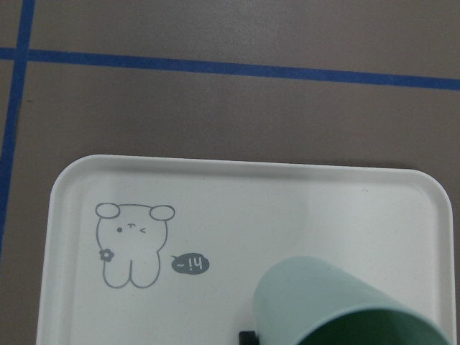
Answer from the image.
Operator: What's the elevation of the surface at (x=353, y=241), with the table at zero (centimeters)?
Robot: 0.0 centimetres
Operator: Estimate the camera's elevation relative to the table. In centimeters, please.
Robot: 26.6 centimetres
